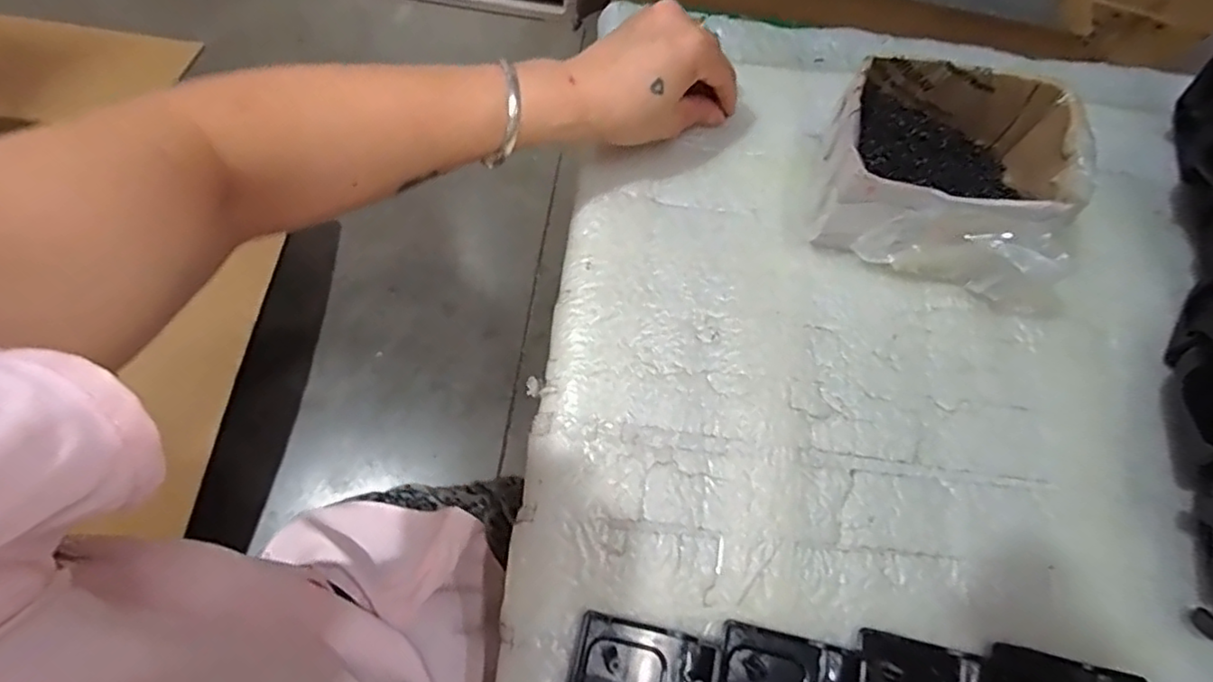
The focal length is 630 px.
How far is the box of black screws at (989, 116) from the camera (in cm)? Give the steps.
Endpoints: (823, 160), (1094, 160)
Real span ≈ 16.0 cm
Span in pixels = 1094 - 823 = 271 px
Depth = focal length × real span / span in pixels = 630 × 16.0 / 271 = 37.2 cm
